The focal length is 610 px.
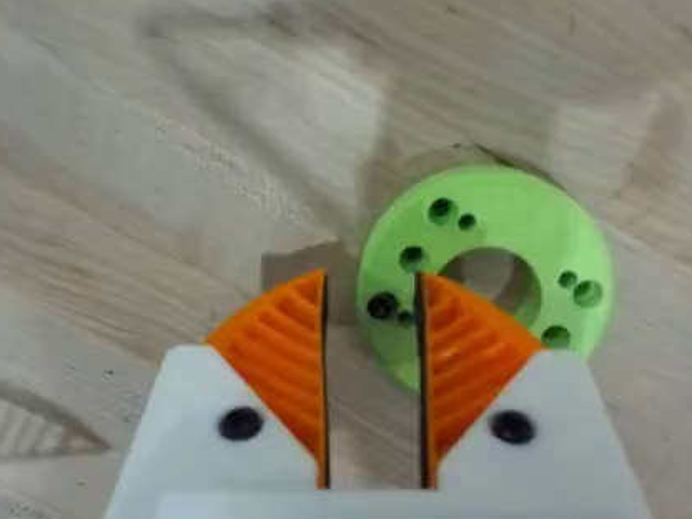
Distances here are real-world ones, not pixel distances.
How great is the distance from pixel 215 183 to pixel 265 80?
41 millimetres

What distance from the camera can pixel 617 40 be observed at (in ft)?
0.664

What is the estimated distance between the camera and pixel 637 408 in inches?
9.39

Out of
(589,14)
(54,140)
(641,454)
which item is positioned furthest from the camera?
(641,454)

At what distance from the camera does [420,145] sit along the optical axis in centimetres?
21.5

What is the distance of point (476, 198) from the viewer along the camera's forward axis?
0.653ft

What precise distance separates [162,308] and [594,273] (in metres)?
0.160

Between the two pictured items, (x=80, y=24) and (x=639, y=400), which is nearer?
(x=80, y=24)

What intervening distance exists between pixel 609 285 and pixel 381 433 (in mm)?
107

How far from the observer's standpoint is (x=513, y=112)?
0.210 metres

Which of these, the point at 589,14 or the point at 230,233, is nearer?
the point at 589,14

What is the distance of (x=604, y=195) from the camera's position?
0.217 meters

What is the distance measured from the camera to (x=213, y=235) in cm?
22.9

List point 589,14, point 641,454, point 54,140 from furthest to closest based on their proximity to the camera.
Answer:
point 641,454 → point 54,140 → point 589,14

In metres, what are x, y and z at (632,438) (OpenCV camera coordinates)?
(0.116, 0.072, 0.242)

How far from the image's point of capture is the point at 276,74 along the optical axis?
0.212 m

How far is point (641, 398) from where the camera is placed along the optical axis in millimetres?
237

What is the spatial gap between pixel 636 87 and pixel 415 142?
7.7cm

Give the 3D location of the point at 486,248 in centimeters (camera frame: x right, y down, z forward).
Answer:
(5.1, -0.4, 22.1)

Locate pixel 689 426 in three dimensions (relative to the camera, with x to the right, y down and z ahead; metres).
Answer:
(0.137, 0.067, 0.240)

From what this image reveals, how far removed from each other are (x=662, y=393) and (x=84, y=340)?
0.753 feet

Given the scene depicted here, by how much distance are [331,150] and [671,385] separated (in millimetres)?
160

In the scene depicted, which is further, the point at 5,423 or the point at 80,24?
the point at 5,423
